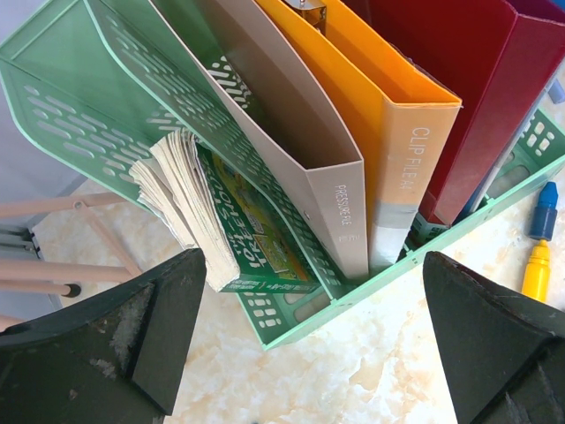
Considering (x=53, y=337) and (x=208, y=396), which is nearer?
(x=53, y=337)

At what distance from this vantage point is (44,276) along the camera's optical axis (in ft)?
1.284

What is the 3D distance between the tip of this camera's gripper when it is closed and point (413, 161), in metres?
0.059

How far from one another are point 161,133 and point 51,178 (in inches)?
12.11

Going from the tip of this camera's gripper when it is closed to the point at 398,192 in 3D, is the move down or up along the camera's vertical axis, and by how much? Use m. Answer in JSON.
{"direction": "up", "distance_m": 0.029}

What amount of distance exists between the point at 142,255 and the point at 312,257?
28.0 centimetres

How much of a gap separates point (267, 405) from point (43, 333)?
414 mm

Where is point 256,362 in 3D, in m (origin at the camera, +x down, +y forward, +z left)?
(0.177, 0.450, 0.030)

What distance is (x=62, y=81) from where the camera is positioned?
324 mm

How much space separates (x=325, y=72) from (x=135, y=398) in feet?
0.416

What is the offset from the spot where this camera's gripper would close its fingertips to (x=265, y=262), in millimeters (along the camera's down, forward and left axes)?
(21, 159, 25)

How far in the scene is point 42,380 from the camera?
0.064 metres

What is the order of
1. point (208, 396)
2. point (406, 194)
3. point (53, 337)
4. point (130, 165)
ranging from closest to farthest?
1. point (53, 337)
2. point (406, 194)
3. point (130, 165)
4. point (208, 396)

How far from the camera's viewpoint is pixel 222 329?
0.475m

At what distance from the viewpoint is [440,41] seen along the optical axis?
157mm

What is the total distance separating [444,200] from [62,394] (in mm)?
246

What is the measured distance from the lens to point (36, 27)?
0.934ft

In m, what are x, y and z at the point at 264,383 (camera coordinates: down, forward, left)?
(0.198, 0.442, 0.020)

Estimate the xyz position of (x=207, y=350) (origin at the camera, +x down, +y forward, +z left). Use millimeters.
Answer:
(170, 477, 92)

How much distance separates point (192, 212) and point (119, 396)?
20.1 cm

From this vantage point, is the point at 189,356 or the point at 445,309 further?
the point at 189,356

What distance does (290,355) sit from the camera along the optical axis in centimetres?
43.7

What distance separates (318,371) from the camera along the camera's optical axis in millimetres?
421

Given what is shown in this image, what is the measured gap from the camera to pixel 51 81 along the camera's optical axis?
319 mm

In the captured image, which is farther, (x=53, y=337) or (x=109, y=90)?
(x=109, y=90)

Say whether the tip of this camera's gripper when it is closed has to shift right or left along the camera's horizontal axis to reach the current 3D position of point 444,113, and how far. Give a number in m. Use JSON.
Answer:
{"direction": "right", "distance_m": 0.042}

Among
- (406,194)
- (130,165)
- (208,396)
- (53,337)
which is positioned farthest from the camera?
(208,396)
